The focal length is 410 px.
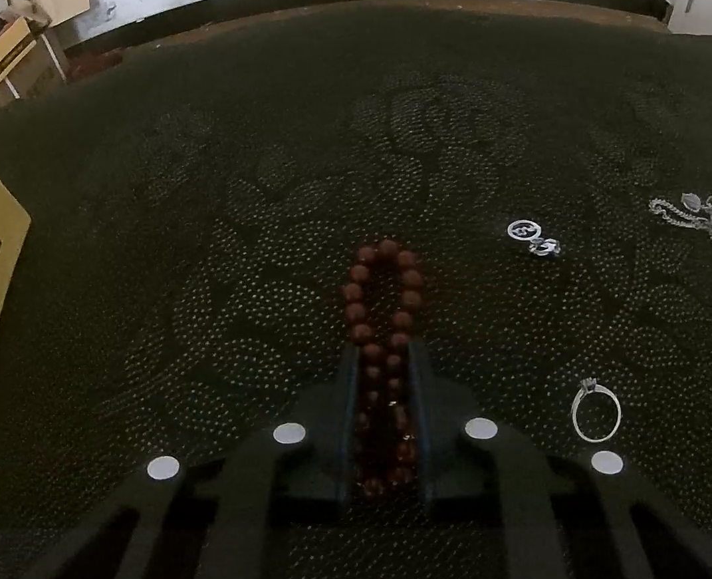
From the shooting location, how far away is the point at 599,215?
0.149 metres

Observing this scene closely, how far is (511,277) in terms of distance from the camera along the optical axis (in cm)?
14.1

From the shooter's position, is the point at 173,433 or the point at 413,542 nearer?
the point at 413,542

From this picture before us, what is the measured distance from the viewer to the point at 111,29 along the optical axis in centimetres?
110.0

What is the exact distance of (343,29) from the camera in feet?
0.770

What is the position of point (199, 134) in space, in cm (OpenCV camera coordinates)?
(-8.4, -8.1, 19.4)

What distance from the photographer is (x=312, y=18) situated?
0.248m

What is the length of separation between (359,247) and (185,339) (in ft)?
0.243

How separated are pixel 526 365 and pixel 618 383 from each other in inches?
1.41

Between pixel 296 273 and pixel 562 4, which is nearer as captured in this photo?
pixel 296 273

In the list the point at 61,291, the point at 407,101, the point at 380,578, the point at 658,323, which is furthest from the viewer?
the point at 407,101

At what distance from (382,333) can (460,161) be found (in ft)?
0.283

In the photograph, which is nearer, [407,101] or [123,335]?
[123,335]

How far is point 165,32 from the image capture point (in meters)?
1.168

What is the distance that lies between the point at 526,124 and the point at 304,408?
0.168m

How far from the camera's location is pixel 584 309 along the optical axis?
13.2cm

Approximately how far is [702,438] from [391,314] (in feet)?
0.421

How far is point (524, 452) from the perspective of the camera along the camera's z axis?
0.071 m

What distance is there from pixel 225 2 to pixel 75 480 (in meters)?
1.497

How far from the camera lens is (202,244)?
0.160 metres

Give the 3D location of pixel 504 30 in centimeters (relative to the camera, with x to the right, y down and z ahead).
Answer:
(10.1, -17.6, 22.5)

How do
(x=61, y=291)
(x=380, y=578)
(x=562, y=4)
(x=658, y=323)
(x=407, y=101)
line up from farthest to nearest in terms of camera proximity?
1. (x=562, y=4)
2. (x=407, y=101)
3. (x=61, y=291)
4. (x=658, y=323)
5. (x=380, y=578)

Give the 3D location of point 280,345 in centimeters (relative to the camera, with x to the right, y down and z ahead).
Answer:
(-2.6, 1.9, 13.7)
